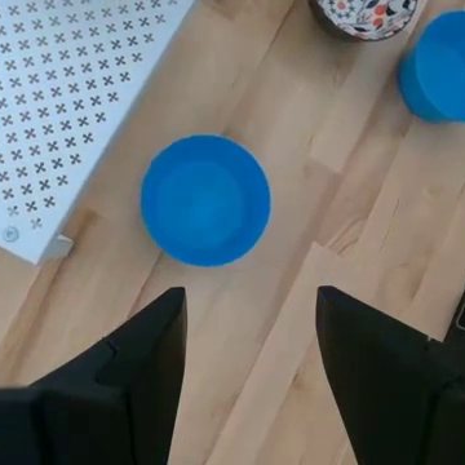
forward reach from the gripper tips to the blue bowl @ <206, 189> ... 318 mm.
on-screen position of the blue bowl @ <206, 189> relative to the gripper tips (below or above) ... Above.
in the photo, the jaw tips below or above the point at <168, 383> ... Above.
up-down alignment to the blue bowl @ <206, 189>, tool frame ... Down: 44 mm.
